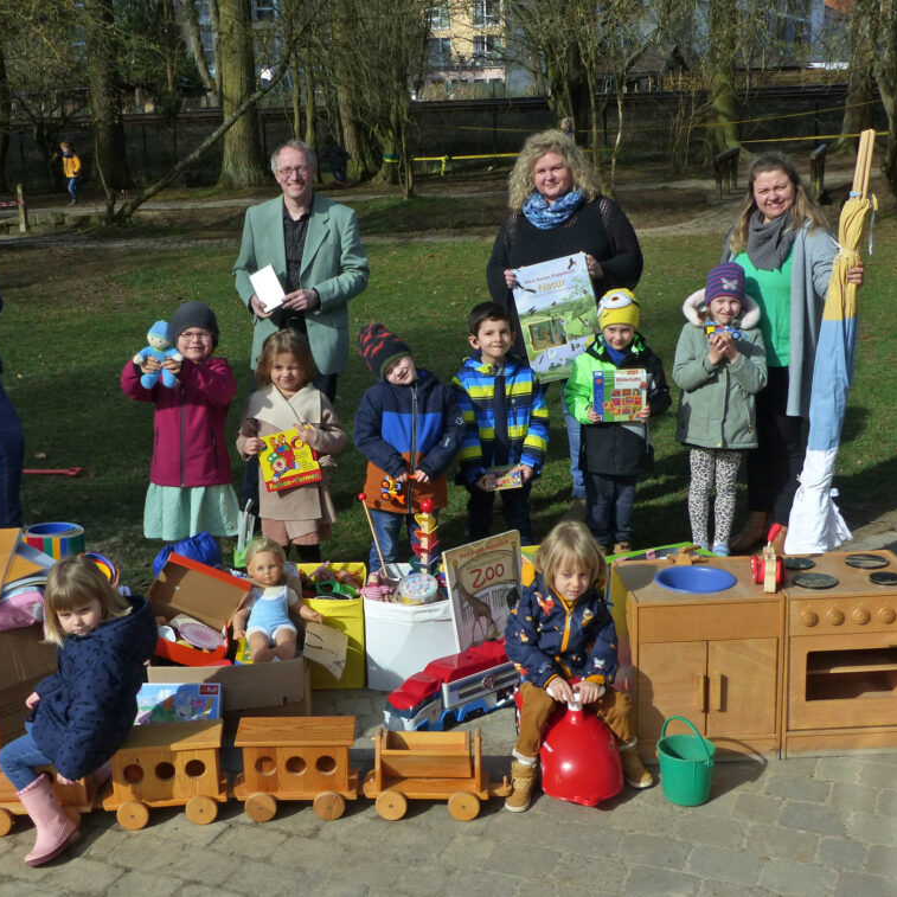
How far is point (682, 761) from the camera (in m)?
4.410
